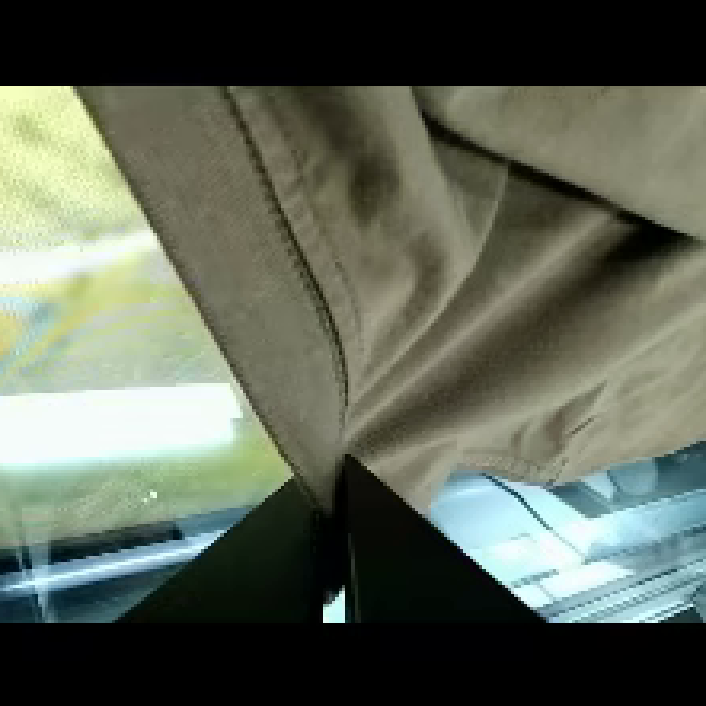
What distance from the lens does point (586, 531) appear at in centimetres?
39.7

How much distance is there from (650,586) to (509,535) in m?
0.195

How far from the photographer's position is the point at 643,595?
19.70 inches

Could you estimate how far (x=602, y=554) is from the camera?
0.427 meters

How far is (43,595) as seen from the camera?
0.823 ft

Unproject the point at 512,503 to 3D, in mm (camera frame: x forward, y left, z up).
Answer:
(344, -71, -67)

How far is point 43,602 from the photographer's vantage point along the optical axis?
0.253m

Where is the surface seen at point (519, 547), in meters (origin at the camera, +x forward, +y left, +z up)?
(0.370, -0.080, -0.094)

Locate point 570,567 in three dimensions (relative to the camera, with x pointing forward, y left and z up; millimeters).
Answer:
(414, -117, -115)

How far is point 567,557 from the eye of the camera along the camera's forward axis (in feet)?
1.329

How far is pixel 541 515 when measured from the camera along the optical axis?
0.364 meters

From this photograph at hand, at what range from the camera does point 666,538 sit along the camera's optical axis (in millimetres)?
461

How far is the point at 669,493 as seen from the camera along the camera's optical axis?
421 mm
